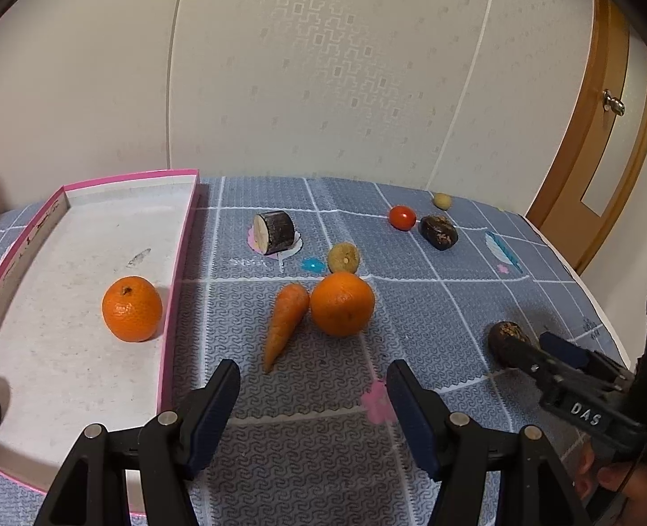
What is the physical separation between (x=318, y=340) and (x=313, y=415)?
2.00 inches

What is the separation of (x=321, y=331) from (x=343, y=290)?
1.46 inches

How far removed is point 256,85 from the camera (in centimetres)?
26.4

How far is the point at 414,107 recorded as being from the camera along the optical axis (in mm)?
326

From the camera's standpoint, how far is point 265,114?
0.955ft

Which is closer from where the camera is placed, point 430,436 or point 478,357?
point 430,436

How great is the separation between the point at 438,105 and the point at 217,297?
38.4 centimetres

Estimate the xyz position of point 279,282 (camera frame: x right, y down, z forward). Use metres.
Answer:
(-0.033, 0.014, 0.203)

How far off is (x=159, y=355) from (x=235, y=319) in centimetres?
5.6

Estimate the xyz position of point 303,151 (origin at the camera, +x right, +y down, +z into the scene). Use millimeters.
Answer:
(-25, -146, 337)

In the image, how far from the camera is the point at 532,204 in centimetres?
54.6

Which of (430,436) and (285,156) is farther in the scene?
(285,156)

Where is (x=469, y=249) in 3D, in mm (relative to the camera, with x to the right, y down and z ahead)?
(185, -21, 313)

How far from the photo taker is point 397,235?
293 mm

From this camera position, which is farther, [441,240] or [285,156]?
[285,156]

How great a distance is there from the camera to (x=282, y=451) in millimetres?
114

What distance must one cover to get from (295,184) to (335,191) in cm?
5.1

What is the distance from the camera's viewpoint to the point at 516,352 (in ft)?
0.527

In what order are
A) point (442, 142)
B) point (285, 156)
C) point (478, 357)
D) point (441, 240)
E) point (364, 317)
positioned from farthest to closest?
1. point (442, 142)
2. point (285, 156)
3. point (441, 240)
4. point (478, 357)
5. point (364, 317)

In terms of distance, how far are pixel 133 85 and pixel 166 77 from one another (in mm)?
42

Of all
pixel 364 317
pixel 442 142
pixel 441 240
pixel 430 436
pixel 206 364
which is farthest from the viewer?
pixel 442 142

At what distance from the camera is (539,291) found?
11.30 inches

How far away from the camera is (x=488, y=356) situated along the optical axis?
7.42 inches
